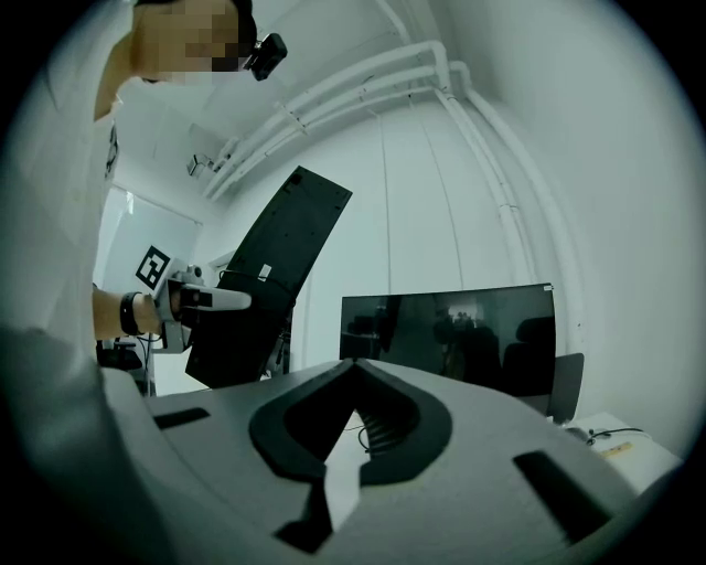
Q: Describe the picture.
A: A fisheye view from a gripper shows a person in white using another handheld gripper by a tilted black panel, with a dark monitor and white pipes along the walls of a white room.
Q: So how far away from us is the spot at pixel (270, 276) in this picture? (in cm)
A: 23.7 centimetres, roughly.
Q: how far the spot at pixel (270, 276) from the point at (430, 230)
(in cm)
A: ~69.9 centimetres
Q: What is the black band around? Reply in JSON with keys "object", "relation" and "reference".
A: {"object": "black band", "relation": "around", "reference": "person's wrist"}
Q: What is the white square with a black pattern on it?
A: It is a printed visual marker, like those used for camera tracking.
